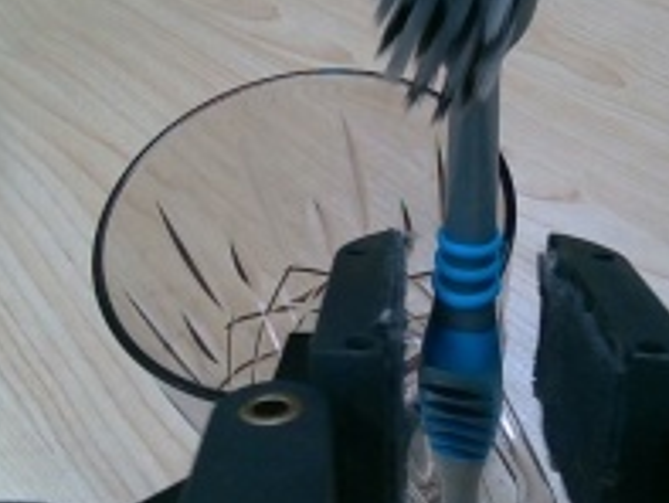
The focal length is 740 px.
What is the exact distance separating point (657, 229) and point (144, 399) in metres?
0.176

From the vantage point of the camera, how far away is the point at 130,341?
0.127 m

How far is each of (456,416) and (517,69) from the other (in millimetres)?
237

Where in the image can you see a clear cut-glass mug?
(256,236)

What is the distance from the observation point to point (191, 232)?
6.65 inches

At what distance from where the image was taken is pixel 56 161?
0.308 m

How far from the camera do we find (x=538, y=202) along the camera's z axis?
254 mm

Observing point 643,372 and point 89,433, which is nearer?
point 643,372

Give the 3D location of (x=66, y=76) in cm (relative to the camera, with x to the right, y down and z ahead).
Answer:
(-11.6, -7.7, 34.0)

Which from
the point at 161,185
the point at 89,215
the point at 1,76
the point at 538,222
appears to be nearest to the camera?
the point at 161,185

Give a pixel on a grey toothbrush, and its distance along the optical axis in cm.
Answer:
[466,273], 7.6 cm

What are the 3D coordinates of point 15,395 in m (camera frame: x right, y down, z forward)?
(-0.100, 0.046, 0.244)

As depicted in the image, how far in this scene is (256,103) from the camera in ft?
0.529

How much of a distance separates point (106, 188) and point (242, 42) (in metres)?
0.092

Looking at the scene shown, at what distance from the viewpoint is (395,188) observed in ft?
0.591

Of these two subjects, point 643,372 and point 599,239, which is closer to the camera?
point 643,372

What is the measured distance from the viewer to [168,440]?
8.87 inches

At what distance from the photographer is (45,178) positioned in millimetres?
304

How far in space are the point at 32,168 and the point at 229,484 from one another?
0.275 metres
